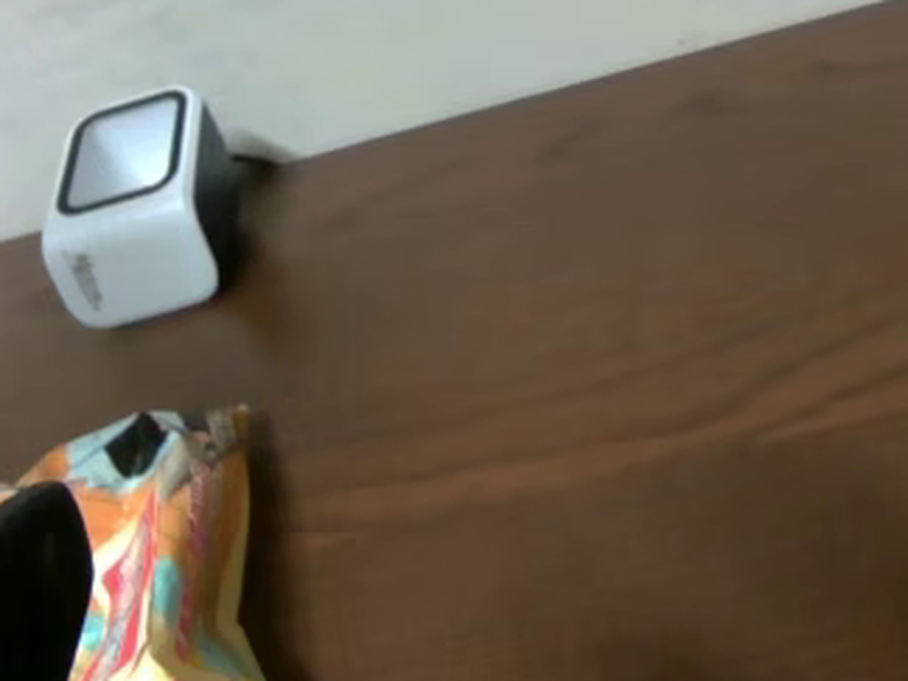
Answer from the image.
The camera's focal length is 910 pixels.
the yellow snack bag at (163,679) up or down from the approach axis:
down
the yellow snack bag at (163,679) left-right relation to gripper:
left
